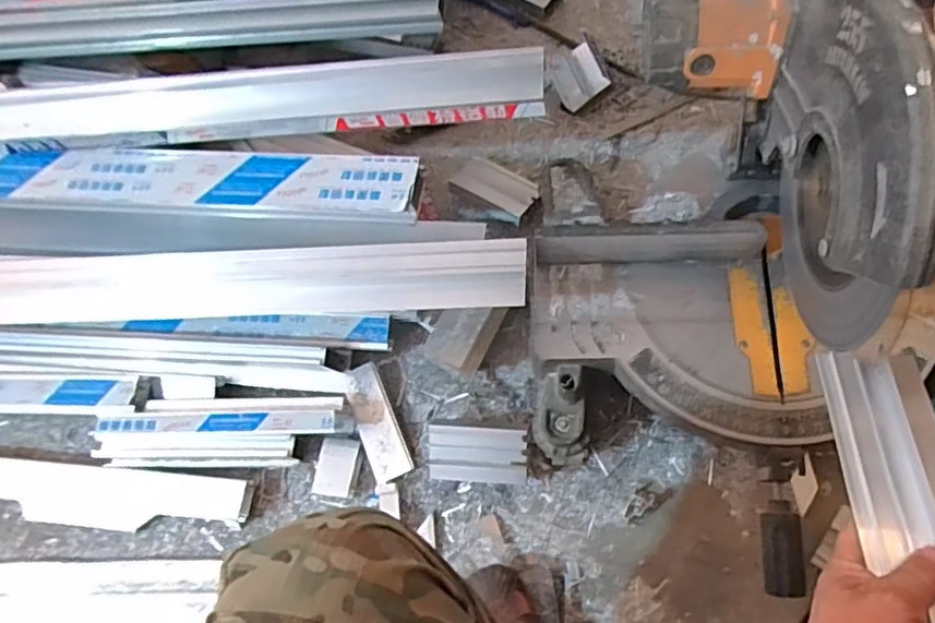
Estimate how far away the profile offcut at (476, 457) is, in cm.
71.4
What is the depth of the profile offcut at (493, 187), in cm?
84.2
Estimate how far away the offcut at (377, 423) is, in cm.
75.8
